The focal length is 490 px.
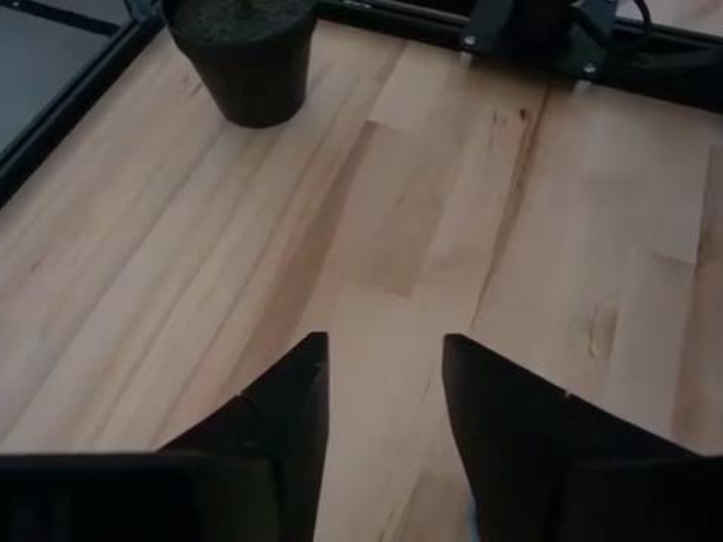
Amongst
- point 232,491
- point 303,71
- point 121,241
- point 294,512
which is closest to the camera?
point 232,491

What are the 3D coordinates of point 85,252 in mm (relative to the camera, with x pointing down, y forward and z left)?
(-15, 373, 217)

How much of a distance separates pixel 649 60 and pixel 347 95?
0.883 ft

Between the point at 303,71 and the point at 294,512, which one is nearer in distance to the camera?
the point at 294,512

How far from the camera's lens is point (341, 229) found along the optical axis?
1.254 feet

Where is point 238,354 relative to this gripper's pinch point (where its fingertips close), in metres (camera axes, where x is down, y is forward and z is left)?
(0.037, 0.223, 0.091)

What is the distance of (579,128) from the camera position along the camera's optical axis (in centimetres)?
43.3

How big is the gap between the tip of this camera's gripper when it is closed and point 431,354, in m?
0.230

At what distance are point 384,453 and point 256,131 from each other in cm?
29.3

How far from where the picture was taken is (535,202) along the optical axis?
395mm

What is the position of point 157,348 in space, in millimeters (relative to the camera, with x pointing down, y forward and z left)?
(54, 335, 143)

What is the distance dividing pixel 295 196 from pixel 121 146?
0.171m

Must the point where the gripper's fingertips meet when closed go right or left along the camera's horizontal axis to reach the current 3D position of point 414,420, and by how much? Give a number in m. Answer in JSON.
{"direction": "right", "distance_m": 0.028}

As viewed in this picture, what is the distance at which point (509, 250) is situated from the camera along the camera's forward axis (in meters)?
0.373

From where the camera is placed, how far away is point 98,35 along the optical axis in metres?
1.843

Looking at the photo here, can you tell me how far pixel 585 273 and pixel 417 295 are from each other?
12.5 centimetres

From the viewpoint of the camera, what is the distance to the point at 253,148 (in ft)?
1.392

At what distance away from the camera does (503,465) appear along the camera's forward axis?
0.077m

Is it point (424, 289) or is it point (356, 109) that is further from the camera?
point (356, 109)

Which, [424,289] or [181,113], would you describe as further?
[181,113]

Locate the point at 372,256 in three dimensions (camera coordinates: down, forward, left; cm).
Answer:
(-1.1, 37.1, -0.8)

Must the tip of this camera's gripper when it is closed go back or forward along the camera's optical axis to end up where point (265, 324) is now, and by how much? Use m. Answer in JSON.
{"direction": "forward", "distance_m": 0.234}

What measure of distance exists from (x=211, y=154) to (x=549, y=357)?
0.315m

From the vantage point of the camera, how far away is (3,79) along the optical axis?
5.637 ft

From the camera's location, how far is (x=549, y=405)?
7.2 centimetres

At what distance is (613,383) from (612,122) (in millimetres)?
239

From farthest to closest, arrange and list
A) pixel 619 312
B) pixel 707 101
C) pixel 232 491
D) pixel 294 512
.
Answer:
pixel 707 101
pixel 619 312
pixel 294 512
pixel 232 491
